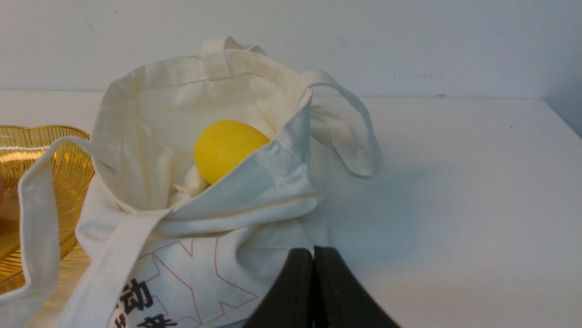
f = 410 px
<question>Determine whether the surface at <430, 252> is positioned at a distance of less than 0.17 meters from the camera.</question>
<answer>No</answer>
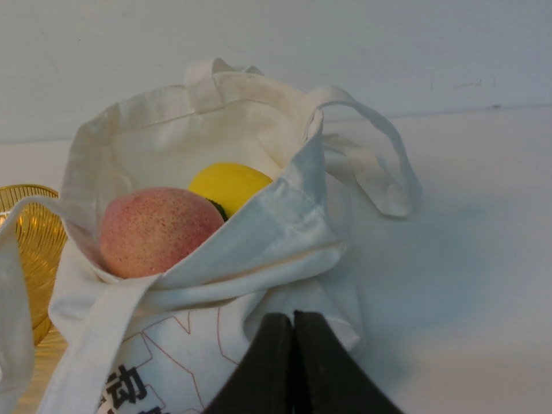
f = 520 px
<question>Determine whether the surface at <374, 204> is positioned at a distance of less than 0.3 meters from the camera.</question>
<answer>No</answer>
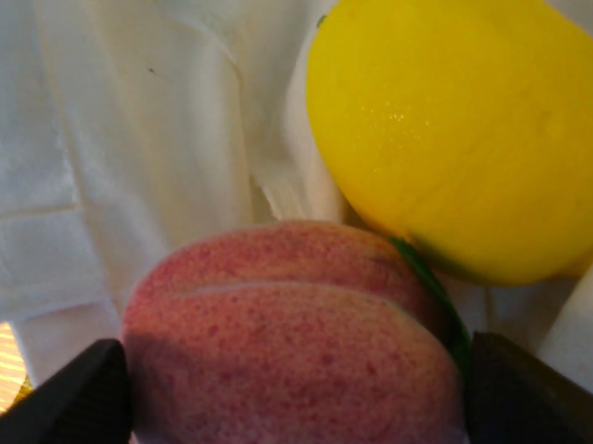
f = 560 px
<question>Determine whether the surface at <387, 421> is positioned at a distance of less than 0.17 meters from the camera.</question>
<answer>Yes</answer>
